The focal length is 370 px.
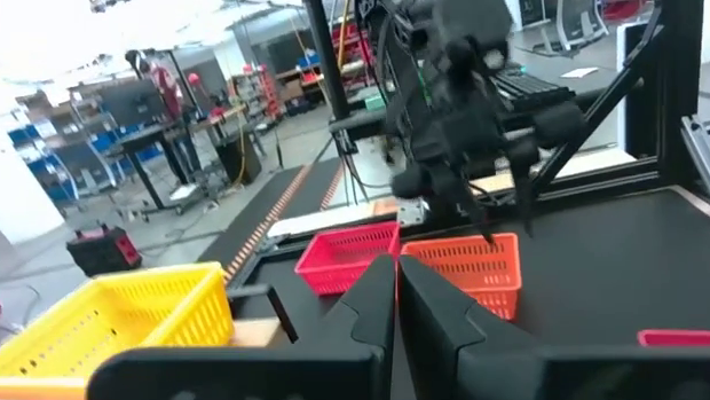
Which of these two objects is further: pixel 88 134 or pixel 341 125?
pixel 88 134

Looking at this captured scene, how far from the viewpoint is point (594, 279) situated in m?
0.435

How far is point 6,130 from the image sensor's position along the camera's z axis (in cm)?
412.0

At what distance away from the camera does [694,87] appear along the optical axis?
0.492 meters

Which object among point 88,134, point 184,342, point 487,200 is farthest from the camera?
point 88,134

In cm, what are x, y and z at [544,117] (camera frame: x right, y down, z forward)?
(16.8, -7.3, 32.6)

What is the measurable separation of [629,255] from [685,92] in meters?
0.248

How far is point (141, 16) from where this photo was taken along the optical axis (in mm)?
4347

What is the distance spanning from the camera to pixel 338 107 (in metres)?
1.062

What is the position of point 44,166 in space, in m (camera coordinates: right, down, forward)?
(-3.622, -0.386, 4.345)

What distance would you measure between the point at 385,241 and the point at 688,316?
38.9 cm

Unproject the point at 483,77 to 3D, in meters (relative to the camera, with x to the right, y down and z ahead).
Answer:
(0.109, -0.104, 0.313)

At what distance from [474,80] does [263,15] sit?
5.247m

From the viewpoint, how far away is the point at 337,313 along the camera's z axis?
0.224 ft

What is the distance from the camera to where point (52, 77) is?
4.123 metres

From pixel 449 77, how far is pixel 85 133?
206.50 inches

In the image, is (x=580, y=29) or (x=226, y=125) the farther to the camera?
(x=226, y=125)

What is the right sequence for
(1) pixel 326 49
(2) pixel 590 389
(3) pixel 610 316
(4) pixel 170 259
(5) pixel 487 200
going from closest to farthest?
(2) pixel 590 389, (3) pixel 610 316, (5) pixel 487 200, (1) pixel 326 49, (4) pixel 170 259

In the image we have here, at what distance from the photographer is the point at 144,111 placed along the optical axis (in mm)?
3952

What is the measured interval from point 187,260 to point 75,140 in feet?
8.687

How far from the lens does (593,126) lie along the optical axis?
55.2cm

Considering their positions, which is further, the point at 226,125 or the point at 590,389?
the point at 226,125

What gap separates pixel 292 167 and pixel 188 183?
4.125 feet
